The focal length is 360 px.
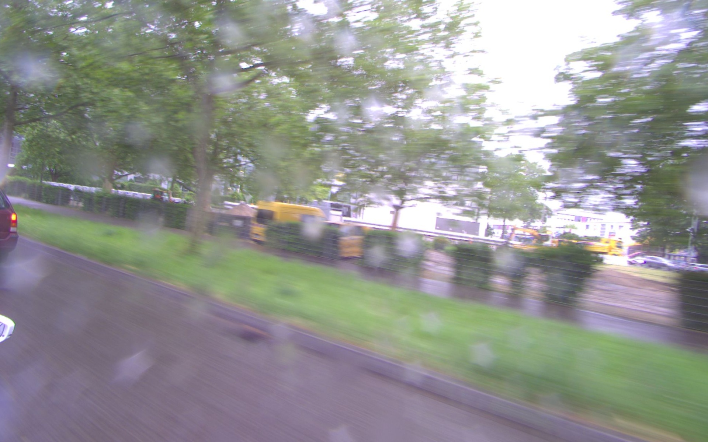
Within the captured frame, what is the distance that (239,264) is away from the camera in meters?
9.37

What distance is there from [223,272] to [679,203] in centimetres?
1141

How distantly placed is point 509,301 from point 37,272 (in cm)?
1110

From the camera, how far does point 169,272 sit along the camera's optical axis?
7059 mm

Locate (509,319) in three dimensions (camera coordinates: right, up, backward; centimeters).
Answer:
(299, -165, -705)

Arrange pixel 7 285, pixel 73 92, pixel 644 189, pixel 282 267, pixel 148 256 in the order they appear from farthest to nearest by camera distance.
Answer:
1. pixel 73 92
2. pixel 644 189
3. pixel 282 267
4. pixel 148 256
5. pixel 7 285

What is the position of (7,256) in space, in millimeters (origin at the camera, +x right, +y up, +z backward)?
(-5159, -372, -5390)

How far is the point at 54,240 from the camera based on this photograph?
9.23 metres

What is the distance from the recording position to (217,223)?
19.7 metres

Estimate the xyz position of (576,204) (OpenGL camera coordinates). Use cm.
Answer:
(891, 102, -1466)

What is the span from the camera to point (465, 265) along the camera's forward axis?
1280cm

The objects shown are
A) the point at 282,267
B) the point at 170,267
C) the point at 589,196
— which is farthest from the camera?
the point at 589,196

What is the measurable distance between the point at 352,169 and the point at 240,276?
1390 centimetres

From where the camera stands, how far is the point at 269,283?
750 cm

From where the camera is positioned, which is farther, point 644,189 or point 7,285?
point 644,189

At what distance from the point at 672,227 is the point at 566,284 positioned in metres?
2.99

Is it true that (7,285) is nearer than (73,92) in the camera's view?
Yes

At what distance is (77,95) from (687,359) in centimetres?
2284

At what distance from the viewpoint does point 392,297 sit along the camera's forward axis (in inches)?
306

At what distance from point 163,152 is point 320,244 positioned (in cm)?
1176

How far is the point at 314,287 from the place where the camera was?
26.2 ft

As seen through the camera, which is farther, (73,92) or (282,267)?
(73,92)

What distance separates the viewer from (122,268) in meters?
7.24
